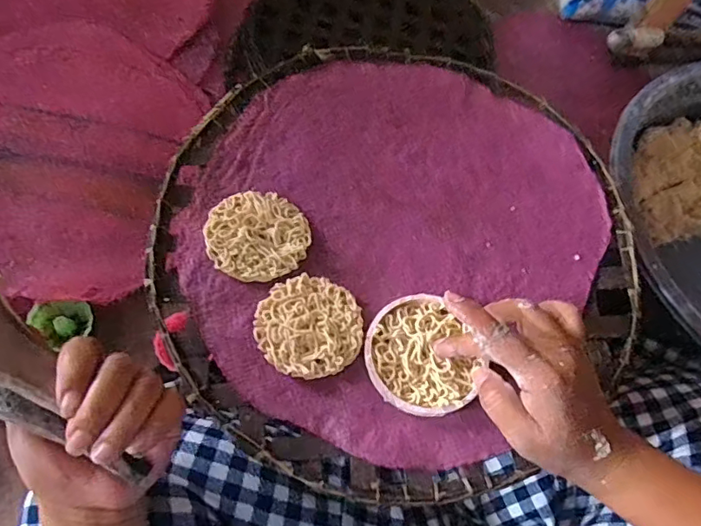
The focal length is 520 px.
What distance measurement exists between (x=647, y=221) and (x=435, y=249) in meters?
0.328

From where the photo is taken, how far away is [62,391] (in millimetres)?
261

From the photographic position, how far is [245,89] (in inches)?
18.00

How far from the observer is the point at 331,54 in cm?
48.0

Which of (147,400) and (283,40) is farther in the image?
(283,40)

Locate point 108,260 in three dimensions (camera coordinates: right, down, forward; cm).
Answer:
(-27.3, -0.2, 58.8)

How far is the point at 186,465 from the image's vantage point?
13.76 inches

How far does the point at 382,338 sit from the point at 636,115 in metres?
0.396

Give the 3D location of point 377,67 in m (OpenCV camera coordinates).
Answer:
(0.025, -0.180, 0.482)

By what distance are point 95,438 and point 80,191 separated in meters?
0.442

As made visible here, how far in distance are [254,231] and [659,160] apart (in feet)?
1.638

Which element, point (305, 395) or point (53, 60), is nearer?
point (305, 395)

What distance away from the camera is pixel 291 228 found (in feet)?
1.340

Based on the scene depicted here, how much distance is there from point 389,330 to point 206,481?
0.527 feet

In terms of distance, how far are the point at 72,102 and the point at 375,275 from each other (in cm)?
49.4

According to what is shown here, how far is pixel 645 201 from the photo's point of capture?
24.03 inches

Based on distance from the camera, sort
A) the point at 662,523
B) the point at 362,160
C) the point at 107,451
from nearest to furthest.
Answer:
1. the point at 107,451
2. the point at 662,523
3. the point at 362,160

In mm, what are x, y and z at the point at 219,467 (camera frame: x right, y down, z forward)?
(-89, 140, 358)

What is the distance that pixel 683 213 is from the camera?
1.956 feet

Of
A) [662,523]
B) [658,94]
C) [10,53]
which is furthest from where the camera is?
[10,53]

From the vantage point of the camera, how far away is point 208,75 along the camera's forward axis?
71.3cm

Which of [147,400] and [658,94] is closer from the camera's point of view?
[147,400]

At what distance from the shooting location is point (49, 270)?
0.572 meters
